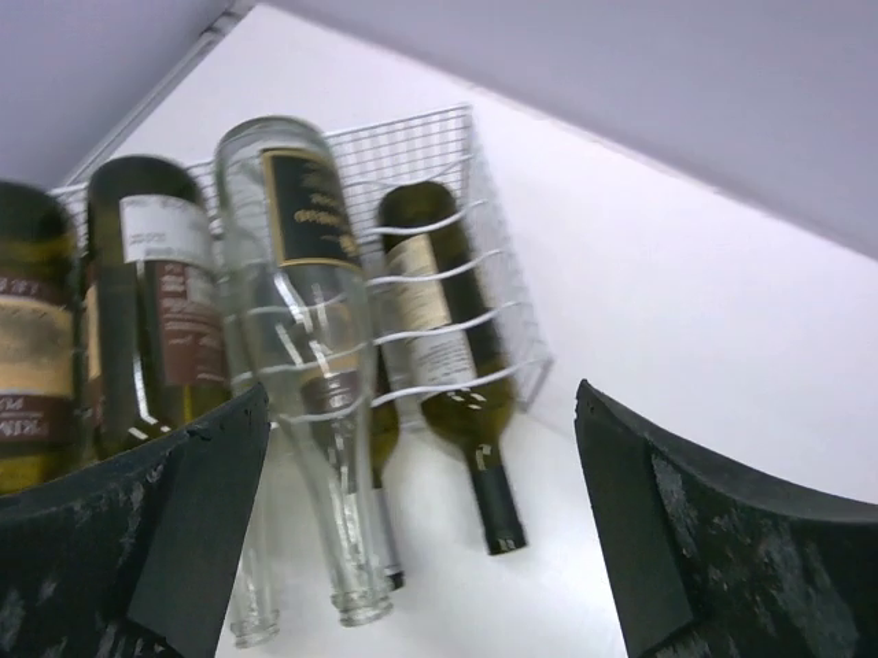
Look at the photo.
> Where should a robot be, right or left of the wine bottle at pixel (37,236), to pull it away from the side edge of the picture it's nearest?
Right.
> After giving the photo a quarter turn to the right, is the gripper below or above the wine bottle at pixel (37,236)?
Below.
